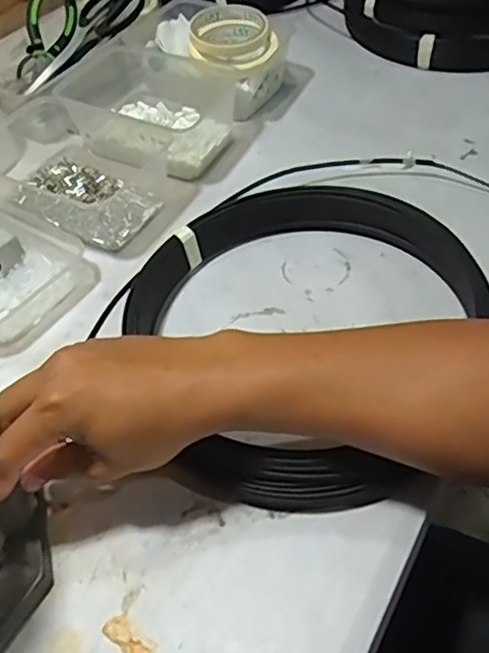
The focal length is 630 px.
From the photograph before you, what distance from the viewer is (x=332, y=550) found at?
391 mm

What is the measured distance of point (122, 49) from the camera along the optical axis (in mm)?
688

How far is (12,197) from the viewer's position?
24.48 inches

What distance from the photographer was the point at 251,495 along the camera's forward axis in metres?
0.414

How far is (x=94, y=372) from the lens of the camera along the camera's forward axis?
13.87 inches

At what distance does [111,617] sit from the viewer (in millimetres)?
386

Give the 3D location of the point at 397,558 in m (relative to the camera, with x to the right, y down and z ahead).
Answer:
(0.092, 0.138, 0.382)

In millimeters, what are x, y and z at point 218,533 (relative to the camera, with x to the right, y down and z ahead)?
(-16, 131, 410)

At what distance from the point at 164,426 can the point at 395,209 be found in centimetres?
28.7

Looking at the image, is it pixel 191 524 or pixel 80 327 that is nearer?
pixel 191 524

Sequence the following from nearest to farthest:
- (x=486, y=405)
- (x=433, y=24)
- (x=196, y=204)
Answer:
(x=486, y=405), (x=196, y=204), (x=433, y=24)

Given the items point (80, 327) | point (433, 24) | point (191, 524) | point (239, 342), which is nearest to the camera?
point (239, 342)

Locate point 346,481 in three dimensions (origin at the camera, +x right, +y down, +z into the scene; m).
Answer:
(0.063, 0.095, 0.394)

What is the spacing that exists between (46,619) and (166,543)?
7.9 centimetres

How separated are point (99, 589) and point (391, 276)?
1.058ft

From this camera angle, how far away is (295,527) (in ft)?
1.332

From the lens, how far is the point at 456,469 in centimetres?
34.9

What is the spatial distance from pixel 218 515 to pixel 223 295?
0.193m

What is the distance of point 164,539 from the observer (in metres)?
0.413

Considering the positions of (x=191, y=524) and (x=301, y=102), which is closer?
(x=191, y=524)

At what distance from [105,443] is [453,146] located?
0.489 meters

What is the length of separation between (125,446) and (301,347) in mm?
112
